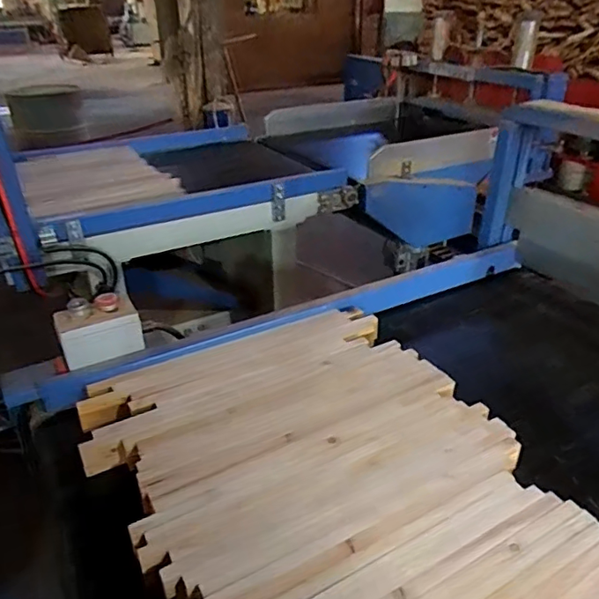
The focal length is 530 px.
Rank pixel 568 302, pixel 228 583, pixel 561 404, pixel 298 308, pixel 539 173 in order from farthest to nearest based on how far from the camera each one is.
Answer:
pixel 539 173 > pixel 568 302 > pixel 298 308 > pixel 561 404 > pixel 228 583

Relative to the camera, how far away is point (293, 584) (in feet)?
1.862

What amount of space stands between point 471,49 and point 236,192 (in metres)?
1.539

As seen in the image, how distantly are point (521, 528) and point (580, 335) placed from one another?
0.559 m

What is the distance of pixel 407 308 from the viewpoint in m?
1.135

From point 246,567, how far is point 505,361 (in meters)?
0.617

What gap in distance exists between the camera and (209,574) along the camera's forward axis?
0.579 meters

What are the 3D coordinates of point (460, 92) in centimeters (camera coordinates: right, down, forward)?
(79.6, -102.3, 263.1)

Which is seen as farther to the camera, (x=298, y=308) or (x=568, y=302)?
(x=568, y=302)

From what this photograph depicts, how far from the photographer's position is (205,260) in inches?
89.90

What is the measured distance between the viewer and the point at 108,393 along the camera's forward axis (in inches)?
32.73

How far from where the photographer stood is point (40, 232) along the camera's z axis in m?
1.401

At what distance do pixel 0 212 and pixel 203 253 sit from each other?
101.5 cm

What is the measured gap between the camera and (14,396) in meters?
0.851

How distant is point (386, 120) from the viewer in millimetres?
2634

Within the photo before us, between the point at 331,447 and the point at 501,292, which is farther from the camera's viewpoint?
the point at 501,292

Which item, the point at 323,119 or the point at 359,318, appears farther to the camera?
the point at 323,119

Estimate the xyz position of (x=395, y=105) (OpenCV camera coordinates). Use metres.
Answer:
(0.496, -1.008, 2.756)

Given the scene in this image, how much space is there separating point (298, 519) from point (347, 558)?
0.074m

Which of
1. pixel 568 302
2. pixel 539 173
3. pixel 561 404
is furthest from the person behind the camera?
pixel 539 173

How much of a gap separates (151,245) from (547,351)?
1.092m

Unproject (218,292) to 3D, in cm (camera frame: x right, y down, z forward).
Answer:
(-31.2, -2.6, 205.6)

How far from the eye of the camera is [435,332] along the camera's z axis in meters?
1.061
